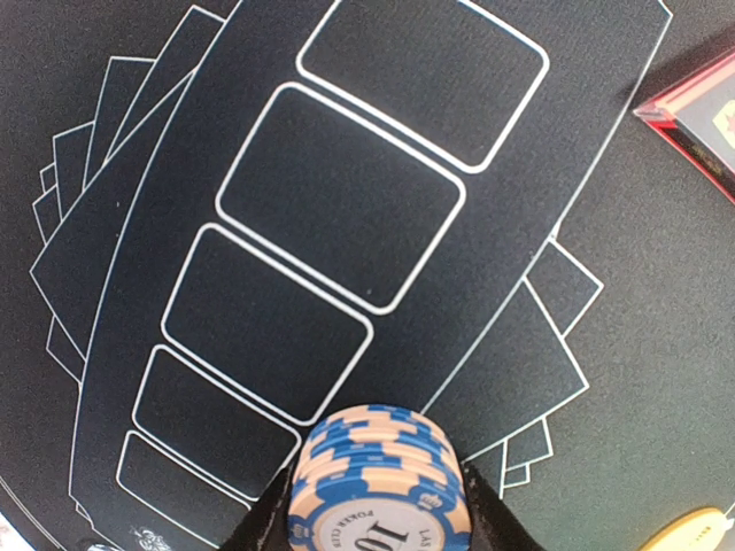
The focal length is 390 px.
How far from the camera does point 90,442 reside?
0.332ft

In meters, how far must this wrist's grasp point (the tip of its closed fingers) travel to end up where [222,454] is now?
0.044

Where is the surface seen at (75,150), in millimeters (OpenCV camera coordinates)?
(-80, -35, 78)

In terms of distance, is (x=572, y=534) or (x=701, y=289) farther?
(x=572, y=534)

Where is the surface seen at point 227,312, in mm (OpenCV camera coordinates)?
(-34, 7, 85)

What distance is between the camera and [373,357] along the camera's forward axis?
3.36 inches

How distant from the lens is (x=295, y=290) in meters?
0.083

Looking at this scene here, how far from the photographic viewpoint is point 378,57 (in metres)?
0.070

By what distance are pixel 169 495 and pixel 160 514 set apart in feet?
0.049

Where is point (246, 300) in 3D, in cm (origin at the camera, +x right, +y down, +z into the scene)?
(-2.9, 0.4, 8.4)

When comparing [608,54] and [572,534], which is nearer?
[608,54]

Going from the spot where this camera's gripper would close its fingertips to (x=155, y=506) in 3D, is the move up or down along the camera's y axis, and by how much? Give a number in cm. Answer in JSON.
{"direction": "down", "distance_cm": 2.5}

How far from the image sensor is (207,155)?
0.077 meters

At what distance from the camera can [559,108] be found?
0.229ft

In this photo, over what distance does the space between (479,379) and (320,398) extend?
1.47 inches

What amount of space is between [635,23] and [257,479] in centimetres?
15.4

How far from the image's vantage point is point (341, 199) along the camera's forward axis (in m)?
0.078

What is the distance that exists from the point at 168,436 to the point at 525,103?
12.5 centimetres

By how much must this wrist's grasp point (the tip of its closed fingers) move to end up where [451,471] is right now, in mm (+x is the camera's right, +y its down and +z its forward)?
(16, -13, -17)

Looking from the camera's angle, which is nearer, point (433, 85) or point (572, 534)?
point (433, 85)

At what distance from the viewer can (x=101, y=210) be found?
3.21 inches

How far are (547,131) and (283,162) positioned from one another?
56mm

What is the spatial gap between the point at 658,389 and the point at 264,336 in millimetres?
103

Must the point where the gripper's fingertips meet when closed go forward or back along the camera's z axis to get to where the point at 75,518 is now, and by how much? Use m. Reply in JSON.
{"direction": "forward", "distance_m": 0.023}

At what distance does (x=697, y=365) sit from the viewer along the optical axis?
0.264 ft
